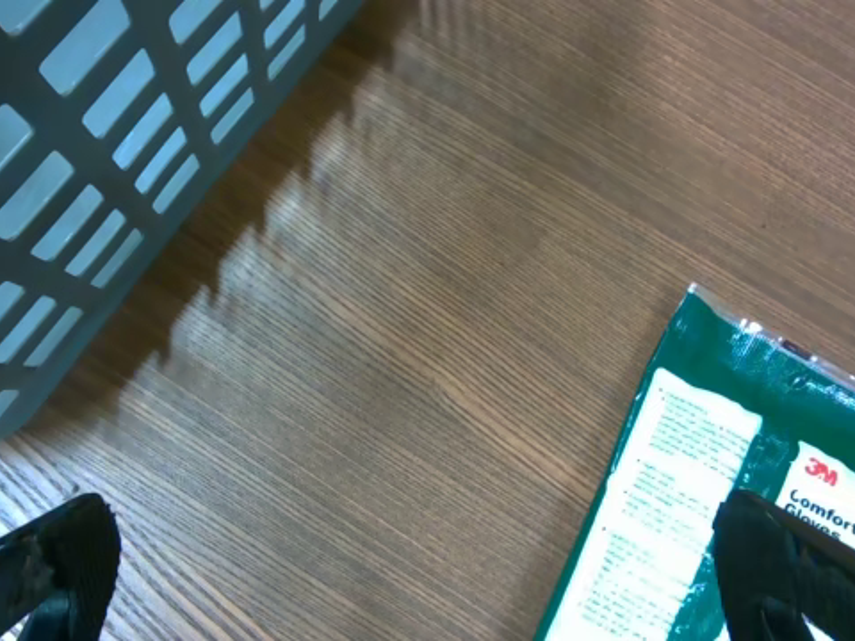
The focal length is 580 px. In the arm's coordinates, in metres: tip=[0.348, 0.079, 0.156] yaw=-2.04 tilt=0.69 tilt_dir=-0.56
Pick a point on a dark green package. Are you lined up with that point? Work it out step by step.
Dark green package: at (752, 419)
Going straight down, the gripper lands at: (392, 481)
Gap right in the image ~ 0.166 m
Gap up in the image ~ 0.029 m
Image right, in the arm's axes = (cos(yaw), sin(yaw)) = (cos(-2.04), sin(-2.04)) = (-0.452, -0.892)
Image up, in the arm's axes = (-sin(yaw), cos(yaw)) = (0.892, -0.452)
Move = gap right * image right + gap up * image up = 0.166 * (-0.452, -0.892) + 0.029 * (0.892, -0.452) = (-0.049, -0.161) m
New position = tip + move = (0.348, 0.079) + (-0.049, -0.161) = (0.299, -0.082) m
Length of the move = sqrt((-0.049)**2 + (-0.161)**2) = 0.168 m
Lined up (within 0.02 m)? 0.168 >= 0.02, so no
